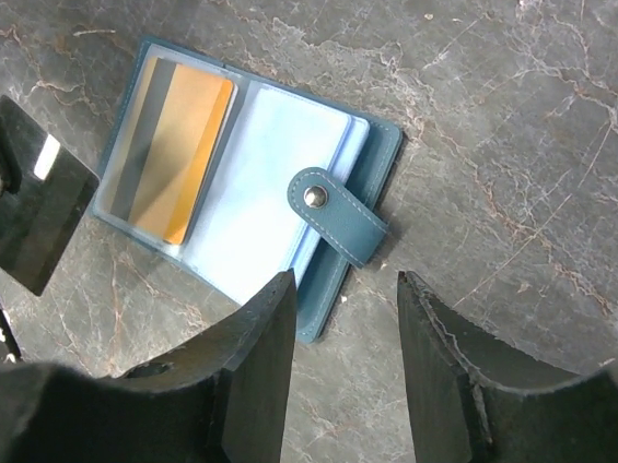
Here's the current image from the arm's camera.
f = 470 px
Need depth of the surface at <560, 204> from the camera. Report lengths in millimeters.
174 mm
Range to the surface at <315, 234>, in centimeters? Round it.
20 cm
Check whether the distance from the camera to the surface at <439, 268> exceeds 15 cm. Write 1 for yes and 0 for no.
1
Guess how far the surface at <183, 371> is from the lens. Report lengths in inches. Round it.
3 in
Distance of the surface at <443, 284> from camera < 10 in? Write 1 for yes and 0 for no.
1
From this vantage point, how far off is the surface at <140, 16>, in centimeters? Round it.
27 cm
